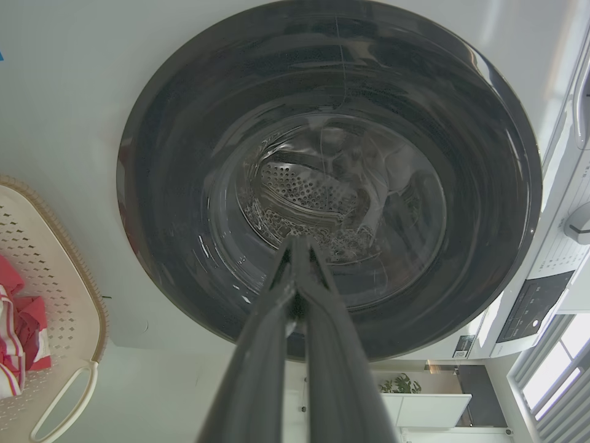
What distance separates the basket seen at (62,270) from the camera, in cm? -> 40.0 cm
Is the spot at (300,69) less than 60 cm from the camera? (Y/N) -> Y
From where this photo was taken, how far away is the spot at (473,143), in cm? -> 29.6 cm
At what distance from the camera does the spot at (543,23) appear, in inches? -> 10.1 in
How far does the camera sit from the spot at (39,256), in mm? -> 388 mm
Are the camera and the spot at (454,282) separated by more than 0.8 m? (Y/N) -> N
